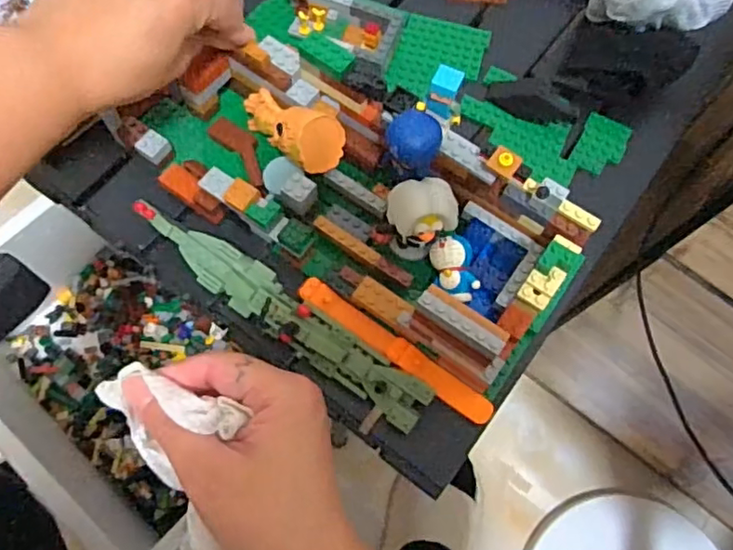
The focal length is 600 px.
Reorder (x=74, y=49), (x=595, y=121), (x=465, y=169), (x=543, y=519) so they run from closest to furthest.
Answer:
(x=74, y=49), (x=465, y=169), (x=595, y=121), (x=543, y=519)

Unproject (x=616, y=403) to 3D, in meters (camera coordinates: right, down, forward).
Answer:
(0.295, 0.152, 0.711)

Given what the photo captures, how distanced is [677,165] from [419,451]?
0.28m

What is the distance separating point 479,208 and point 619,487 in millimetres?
612

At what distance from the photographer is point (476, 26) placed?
1.549 ft

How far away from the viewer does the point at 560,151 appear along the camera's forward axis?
42.6cm

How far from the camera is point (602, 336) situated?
0.58 meters

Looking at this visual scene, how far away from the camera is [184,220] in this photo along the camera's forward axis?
40.2 cm

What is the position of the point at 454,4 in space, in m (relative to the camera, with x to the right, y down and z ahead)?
(0.069, -0.214, 0.475)

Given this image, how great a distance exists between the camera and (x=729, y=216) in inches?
14.74

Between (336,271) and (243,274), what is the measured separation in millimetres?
57

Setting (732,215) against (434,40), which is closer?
(732,215)

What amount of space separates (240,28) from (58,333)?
62.9 centimetres

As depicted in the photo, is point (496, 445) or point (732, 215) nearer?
point (732, 215)

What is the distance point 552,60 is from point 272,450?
0.36 m

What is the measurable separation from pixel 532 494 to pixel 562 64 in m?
0.61

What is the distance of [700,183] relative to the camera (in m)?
0.42

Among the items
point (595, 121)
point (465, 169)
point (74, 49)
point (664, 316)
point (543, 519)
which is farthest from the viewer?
point (543, 519)

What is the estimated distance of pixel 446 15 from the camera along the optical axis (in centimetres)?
47.3

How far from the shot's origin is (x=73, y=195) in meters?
0.40

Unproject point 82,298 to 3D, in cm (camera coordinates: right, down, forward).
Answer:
(-39.4, 3.3, 83.5)

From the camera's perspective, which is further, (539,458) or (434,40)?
(539,458)

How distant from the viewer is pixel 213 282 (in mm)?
375
